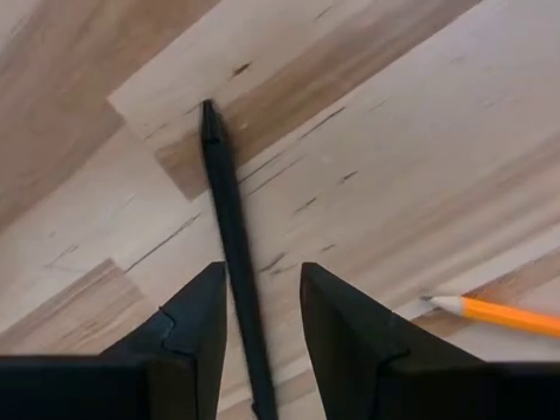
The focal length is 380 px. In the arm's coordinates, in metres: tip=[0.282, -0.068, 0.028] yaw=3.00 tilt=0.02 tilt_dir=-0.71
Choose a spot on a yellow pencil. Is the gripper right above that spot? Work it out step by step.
Yellow pencil: at (510, 317)
Going straight down, the gripper lands at: (263, 238)
Offset right in the image: about 0.093 m
Offset up in the image: about -0.030 m
Image right, in the arm's axes = (cos(yaw), sin(yaw)) = (cos(3.00), sin(3.00)) = (-0.990, 0.141)
Image up, in the arm's axes = (-sin(yaw), cos(yaw)) = (-0.141, -0.990)
Move = offset right * image right + offset up * image up = 0.093 * (-0.990, 0.141) + (-0.030) * (-0.141, -0.990) = (-0.088, 0.043) m
Goal = tip + move = (0.282, -0.068) + (-0.088, 0.043) = (0.194, -0.025) m
Distance to move = sqrt((-0.088)^2 + 0.043^2) = 0.098 m
Lined up (within 0.02 m)? 0.098 >= 0.02, so no
